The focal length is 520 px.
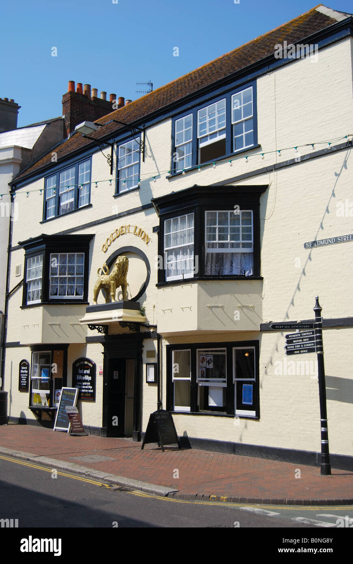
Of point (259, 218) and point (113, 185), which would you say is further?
point (113, 185)

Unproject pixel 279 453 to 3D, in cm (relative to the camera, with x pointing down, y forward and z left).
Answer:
(369, 1124, -222)

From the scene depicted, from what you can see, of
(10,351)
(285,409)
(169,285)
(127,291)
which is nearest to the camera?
(285,409)

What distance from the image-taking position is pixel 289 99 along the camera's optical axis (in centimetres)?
1227

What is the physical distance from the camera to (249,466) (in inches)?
425

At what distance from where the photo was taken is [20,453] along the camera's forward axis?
12.7m

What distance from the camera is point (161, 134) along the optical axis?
612 inches

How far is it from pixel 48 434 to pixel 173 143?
9.68 metres

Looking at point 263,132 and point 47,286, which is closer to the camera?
point 263,132

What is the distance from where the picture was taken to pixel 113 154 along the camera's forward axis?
1712 cm

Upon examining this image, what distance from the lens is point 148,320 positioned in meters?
15.0

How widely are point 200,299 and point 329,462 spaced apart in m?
4.64

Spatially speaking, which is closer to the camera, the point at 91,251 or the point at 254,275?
the point at 254,275

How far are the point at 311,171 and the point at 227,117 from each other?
10.6 feet

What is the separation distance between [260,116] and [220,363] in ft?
20.4

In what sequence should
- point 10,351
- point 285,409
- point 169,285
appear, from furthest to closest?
point 10,351 > point 169,285 > point 285,409

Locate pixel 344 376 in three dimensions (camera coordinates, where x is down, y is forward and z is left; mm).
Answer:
(1887, 10430, -3355)

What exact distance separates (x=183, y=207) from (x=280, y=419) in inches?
224

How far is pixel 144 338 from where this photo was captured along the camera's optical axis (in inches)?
592

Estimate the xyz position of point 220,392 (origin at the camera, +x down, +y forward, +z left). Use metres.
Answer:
(2.74, 12.99, -1.11)

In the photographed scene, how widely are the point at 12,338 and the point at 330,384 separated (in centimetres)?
1396

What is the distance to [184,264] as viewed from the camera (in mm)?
13352
